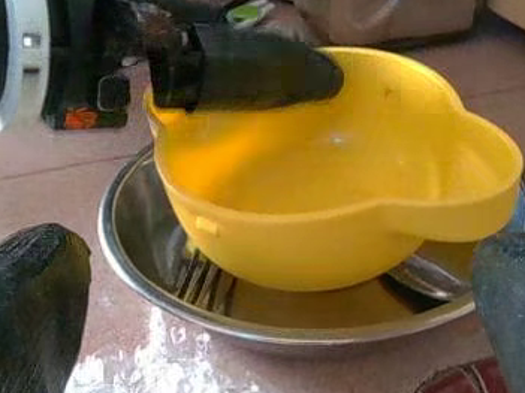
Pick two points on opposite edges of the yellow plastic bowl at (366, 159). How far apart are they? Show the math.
Physical size ≈ 11.2 cm
Edges: (174, 207), (497, 128)
Size in pixels = √((497 − 174)² + (207 − 128)²) = 333 px
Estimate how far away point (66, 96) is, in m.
0.183
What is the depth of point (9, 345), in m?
0.068
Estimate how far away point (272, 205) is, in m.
0.238
